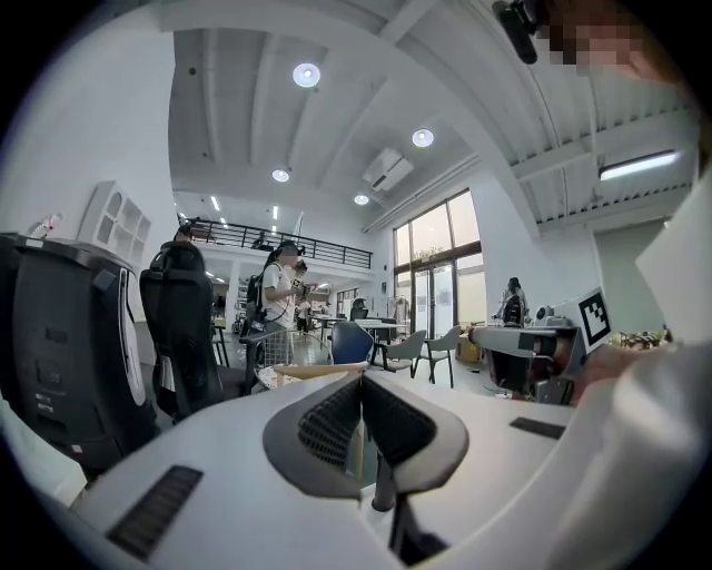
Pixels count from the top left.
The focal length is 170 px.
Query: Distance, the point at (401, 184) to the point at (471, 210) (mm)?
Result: It's about 2652 millimeters.
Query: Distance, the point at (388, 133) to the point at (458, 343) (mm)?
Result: It's about 5555 millimeters.
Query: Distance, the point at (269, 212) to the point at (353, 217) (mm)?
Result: It's about 3302 millimeters.
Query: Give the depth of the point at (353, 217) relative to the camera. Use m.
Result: Maybe 6.757 meters.
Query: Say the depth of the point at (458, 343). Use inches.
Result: It's 120.6 inches away.
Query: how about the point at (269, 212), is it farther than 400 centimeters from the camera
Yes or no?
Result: Yes
